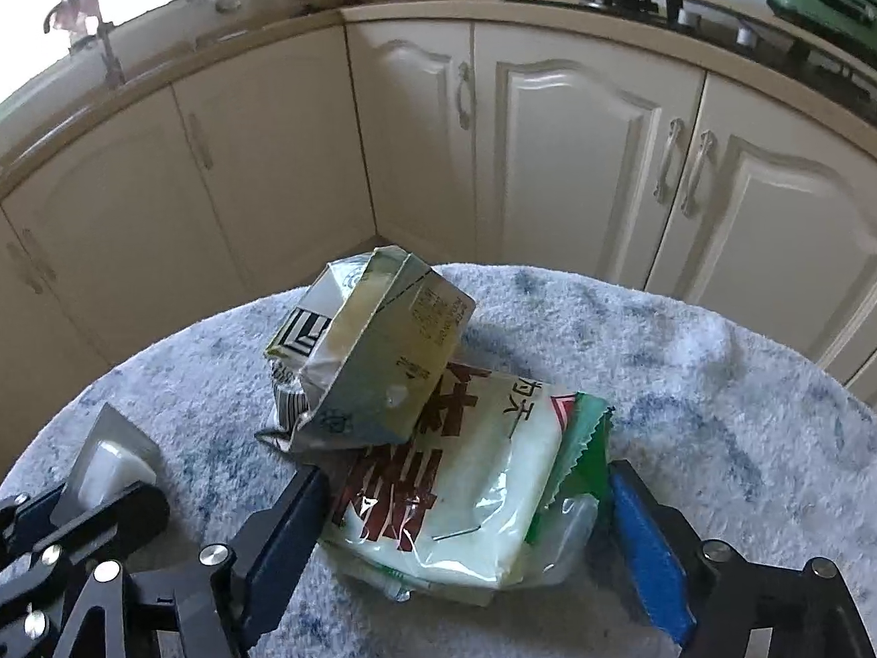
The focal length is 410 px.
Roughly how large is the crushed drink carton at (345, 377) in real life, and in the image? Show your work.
True size ~ 6.6 cm
Edges: (306, 452), (412, 253)
Size in the image = sqrt((412 - 306)**2 + (452 - 253)**2) = 225 px
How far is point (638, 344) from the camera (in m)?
0.149
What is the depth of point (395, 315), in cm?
11.4
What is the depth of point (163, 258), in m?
0.746
